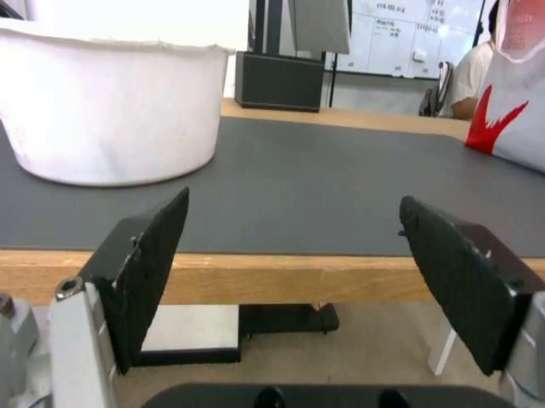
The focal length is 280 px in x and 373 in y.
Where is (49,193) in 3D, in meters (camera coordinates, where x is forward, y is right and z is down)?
(0.240, -0.197, -0.008)

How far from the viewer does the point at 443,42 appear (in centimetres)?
281.3

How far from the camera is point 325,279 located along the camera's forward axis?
0.706ft

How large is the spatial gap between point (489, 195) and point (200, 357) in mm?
1006

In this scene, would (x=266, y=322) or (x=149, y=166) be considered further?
(x=266, y=322)

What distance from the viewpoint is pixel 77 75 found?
0.207m

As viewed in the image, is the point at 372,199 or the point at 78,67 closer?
the point at 78,67

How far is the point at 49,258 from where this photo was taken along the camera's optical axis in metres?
0.186

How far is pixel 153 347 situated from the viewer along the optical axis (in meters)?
1.034

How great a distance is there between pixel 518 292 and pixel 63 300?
122 mm

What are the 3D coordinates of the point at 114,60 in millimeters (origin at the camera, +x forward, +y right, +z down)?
(208, -120, -83)

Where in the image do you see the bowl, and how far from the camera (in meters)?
(116, 113), 0.225 meters

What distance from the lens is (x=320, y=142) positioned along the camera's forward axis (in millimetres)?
461

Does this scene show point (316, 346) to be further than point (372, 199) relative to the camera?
Yes

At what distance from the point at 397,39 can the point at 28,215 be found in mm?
3196

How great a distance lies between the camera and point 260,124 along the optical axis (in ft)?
1.745

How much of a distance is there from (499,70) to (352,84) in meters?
2.743

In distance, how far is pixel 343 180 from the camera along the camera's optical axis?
33.4cm
